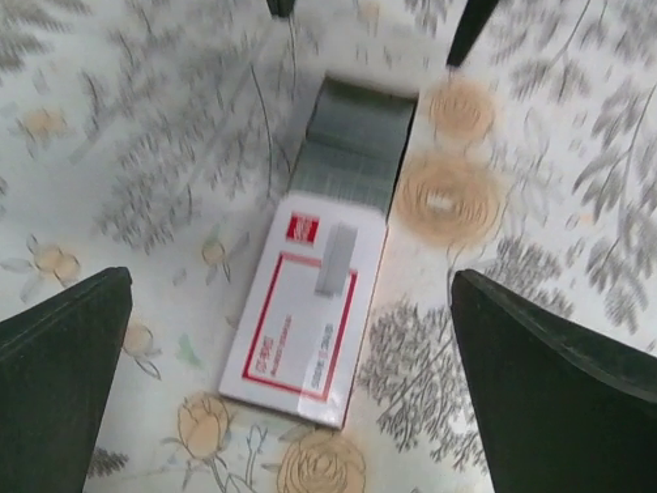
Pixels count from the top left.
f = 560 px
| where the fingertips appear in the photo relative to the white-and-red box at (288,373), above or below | above |
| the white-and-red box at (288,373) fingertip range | 3.7 cm |
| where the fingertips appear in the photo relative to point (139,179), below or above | below |
